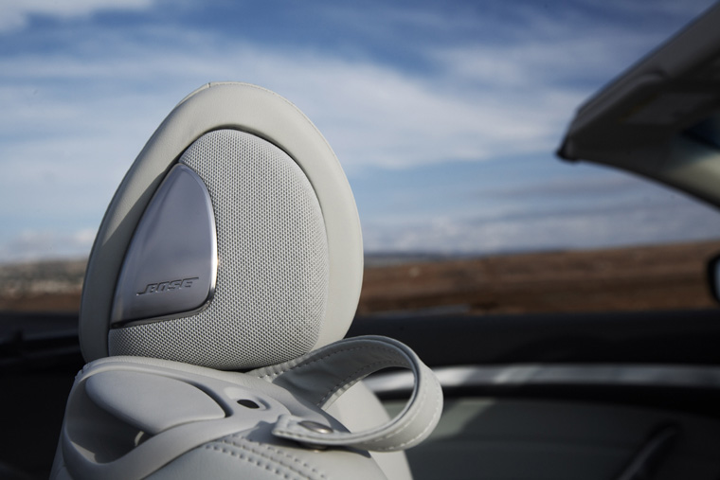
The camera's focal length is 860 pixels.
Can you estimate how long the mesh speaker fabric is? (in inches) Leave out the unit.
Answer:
6.7
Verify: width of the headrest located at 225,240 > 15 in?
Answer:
no
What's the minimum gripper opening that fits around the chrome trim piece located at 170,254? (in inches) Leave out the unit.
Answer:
2.6
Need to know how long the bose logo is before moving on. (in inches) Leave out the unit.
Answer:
1.8
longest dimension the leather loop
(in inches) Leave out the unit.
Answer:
5.7
